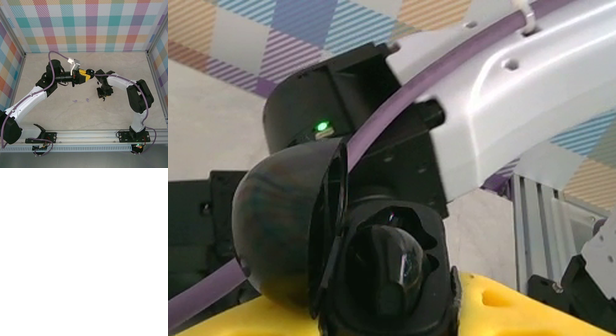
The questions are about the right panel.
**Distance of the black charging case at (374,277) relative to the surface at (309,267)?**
1.0 centimetres

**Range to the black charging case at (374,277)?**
7.1 centimetres

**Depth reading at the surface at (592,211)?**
78.2 centimetres

